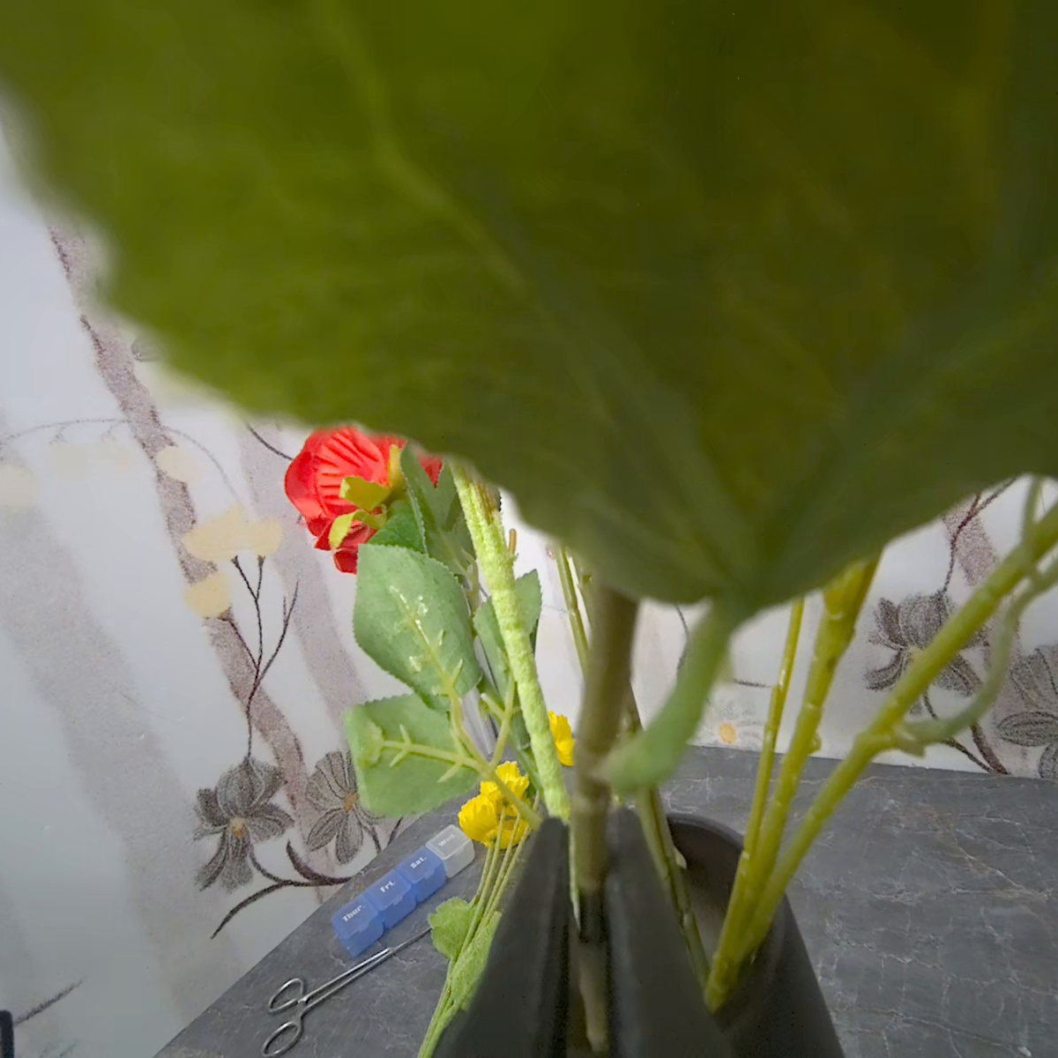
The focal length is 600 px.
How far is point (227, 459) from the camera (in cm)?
59.3
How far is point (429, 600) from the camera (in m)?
0.20
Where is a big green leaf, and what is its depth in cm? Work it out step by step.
Position in the image: (415, 769)
Opposite edges: (354, 767), (457, 742)
Span in the image = √((457 − 354)² + (767 − 742)²) = 106 px
Real span ≈ 3.0 cm
Distance from the camera = focal length × real span ÷ span in the image = 600 × 3.0 ÷ 106 = 17.0 cm
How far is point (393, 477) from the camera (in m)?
0.25
